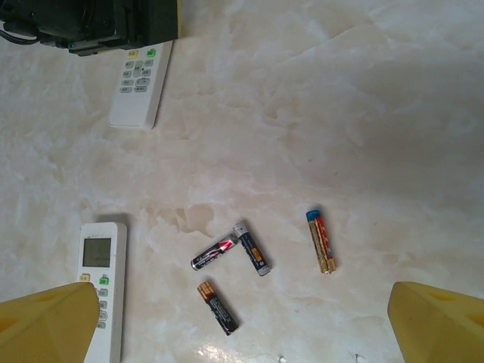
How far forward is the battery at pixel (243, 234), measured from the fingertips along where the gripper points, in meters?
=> 0.119 meters
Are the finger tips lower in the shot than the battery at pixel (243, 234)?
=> yes
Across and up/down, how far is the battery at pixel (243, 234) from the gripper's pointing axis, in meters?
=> 0.001 meters right; 0.060 meters down
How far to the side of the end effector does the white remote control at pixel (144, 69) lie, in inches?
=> 3.8 inches left
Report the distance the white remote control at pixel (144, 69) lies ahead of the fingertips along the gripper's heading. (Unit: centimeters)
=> 24.6 centimeters
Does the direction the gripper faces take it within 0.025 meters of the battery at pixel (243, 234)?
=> no
